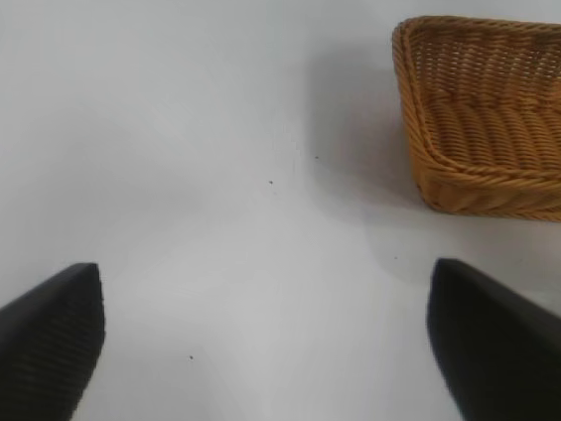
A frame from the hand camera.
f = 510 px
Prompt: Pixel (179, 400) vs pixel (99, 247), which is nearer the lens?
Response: pixel (179, 400)

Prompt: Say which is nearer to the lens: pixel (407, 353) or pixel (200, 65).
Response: pixel (407, 353)

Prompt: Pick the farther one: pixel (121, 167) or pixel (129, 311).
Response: pixel (121, 167)

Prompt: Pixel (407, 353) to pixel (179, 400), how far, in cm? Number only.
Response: 16.3

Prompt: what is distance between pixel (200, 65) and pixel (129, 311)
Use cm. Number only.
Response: 28.3

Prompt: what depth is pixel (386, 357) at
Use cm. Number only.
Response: 37.3

